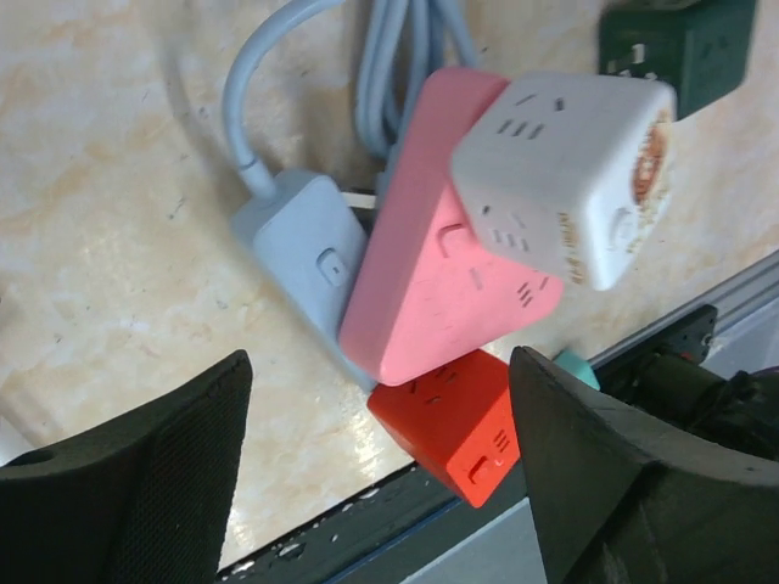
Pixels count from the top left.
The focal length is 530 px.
Query: Dragging the dark green cube adapter @ [677, 41] to the right in the image: away from the centre or toward the centre?
Options: toward the centre | away from the centre
Result: away from the centre
Query: Swinging the camera to the right, is the dark green cube adapter @ [677, 41] lost from view earlier or later than the middle of the current shot?
Options: earlier | later
Result: later
Query: Say the white cube plug adapter @ [562, 155] is blown leftward. Does it drift toward the middle or the edge of the image?
Options: the edge | the middle
Result: the middle
Query: If you ran a tape measure from the lens to each object, which of the dark green cube adapter @ [677, 41] or the white cube plug adapter @ [562, 155] would give the smaller reading?
Options: the white cube plug adapter | the dark green cube adapter
Result: the white cube plug adapter
Query: To reach the white cube plug adapter @ [562, 155] from the image centre, should the gripper move away from or towards the image's left edge?
Options: away from | towards
Result: away from
Query: If depth is the z coordinate along the optical axis, pointing away from the lens, is the depth of the dark green cube adapter @ [677, 41] lower than that of the white cube plug adapter @ [562, 155]?
Options: yes | no
Result: no
